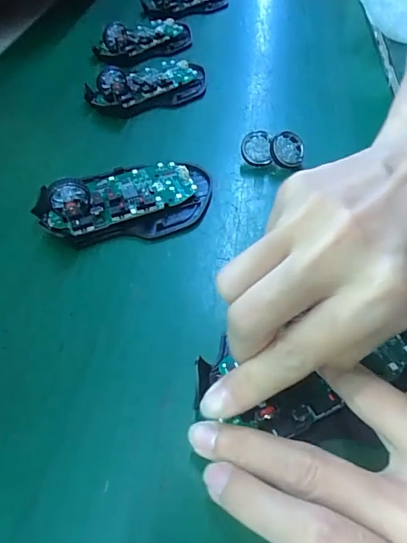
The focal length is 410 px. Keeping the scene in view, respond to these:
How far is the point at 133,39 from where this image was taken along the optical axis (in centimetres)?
42.4

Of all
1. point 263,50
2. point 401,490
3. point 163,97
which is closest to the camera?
point 401,490

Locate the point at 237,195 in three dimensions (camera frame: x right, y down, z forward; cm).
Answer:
(2.4, -5.3, 28.9)

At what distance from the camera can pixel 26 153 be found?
18.82 inches

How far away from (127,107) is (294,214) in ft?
0.84

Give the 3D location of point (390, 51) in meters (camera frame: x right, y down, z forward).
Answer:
(0.192, -0.225, 0.423)

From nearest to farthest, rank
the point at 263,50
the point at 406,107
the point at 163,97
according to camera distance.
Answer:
1. the point at 406,107
2. the point at 163,97
3. the point at 263,50

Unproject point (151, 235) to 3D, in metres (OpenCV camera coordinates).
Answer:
(-0.033, -0.023, 0.263)

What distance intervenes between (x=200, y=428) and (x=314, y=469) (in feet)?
0.17

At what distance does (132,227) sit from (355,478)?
18.9 centimetres

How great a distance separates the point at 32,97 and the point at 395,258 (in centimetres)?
44.8

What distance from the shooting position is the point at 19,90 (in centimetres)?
44.9

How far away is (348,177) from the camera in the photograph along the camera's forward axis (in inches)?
6.09

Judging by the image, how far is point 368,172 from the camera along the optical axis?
0.511 ft

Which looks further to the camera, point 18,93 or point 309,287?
point 18,93

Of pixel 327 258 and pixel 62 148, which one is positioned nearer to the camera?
pixel 327 258

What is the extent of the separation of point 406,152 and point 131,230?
16.3cm

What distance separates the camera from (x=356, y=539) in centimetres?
11.4

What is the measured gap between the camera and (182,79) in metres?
0.38

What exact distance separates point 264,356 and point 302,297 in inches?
1.10

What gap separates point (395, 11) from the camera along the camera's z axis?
0.40m

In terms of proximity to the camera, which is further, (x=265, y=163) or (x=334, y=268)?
(x=265, y=163)

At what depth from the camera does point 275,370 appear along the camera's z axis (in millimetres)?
149
